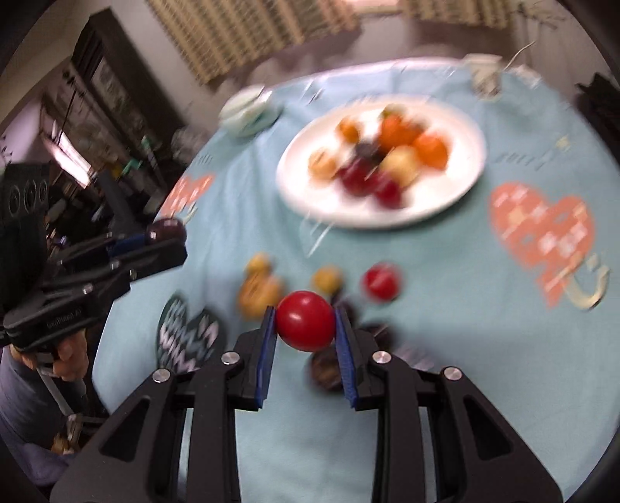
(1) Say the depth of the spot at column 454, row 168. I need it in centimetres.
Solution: Close to 22.0cm.
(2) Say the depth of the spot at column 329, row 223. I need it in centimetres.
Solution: Close to 24.6cm.
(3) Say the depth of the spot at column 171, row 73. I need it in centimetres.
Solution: Close to 97.0cm.
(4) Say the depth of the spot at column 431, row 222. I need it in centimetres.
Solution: Close to 20.5cm.
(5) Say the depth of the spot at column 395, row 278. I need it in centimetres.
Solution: Close to 17.7cm.
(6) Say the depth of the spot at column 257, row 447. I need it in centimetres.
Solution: Close to 15.5cm.
